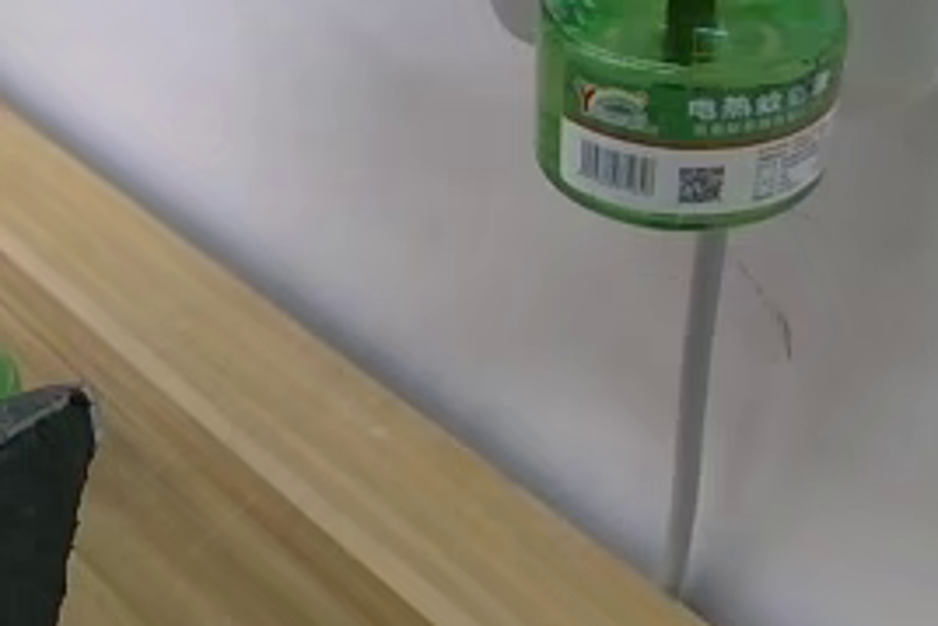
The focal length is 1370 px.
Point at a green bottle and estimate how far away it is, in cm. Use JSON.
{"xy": [684, 89], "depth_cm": 19.2}
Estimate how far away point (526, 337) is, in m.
0.432
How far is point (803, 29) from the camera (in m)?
0.195
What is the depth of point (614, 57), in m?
0.193
